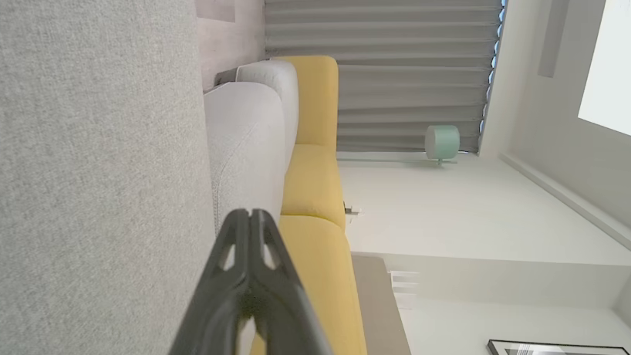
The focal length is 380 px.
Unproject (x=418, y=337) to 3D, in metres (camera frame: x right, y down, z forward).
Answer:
(0.494, 0.780, 1.899)

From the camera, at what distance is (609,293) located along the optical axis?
2.191 m

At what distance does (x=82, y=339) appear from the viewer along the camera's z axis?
6.36 inches

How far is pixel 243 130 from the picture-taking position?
0.870 metres

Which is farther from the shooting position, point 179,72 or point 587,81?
point 587,81

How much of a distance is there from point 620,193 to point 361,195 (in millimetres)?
1537

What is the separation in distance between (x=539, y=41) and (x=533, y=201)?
146.7cm

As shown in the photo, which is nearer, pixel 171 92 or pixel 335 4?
pixel 171 92

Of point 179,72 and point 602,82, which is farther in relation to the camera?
point 602,82

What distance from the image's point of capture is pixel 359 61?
363.0 cm

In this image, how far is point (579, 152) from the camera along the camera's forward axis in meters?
2.941

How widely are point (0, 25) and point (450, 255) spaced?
2.220m

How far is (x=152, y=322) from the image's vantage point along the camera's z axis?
0.768 ft

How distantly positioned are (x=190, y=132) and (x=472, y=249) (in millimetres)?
2156

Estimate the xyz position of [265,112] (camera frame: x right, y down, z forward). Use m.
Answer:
(-0.157, -0.204, 1.180)

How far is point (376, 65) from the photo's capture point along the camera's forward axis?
3.648 metres

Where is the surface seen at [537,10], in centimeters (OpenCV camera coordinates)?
(179.6, -136.8, 343.4)

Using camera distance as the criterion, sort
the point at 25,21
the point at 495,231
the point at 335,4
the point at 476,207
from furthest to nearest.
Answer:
1. the point at 335,4
2. the point at 476,207
3. the point at 495,231
4. the point at 25,21

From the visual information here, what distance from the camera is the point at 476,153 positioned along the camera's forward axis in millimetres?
3922

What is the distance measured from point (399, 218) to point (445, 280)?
1.614 feet

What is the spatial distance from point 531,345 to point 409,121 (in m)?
2.369

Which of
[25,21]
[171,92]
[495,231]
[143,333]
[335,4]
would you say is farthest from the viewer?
[335,4]

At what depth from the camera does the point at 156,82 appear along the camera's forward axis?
249mm
